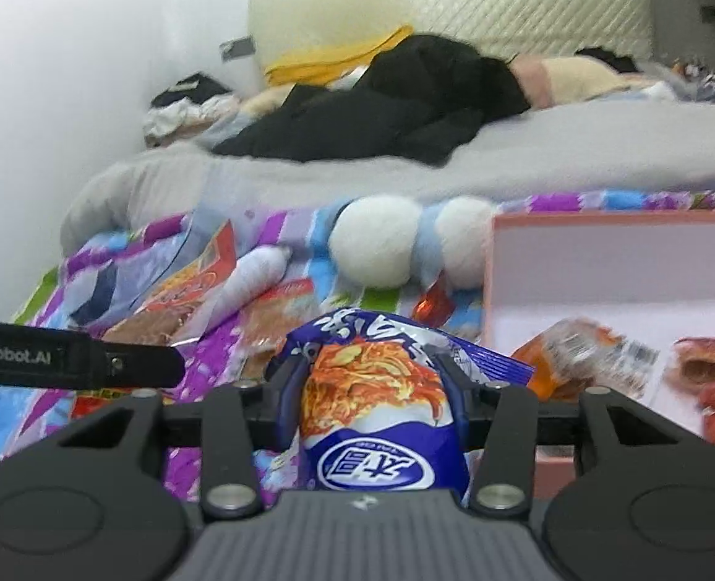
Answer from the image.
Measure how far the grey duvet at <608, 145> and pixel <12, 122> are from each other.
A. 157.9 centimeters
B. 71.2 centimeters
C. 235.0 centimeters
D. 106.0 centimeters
A
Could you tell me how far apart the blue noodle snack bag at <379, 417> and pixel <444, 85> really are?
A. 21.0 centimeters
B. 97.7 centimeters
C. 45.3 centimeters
B
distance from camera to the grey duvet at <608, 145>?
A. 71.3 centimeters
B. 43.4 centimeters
A
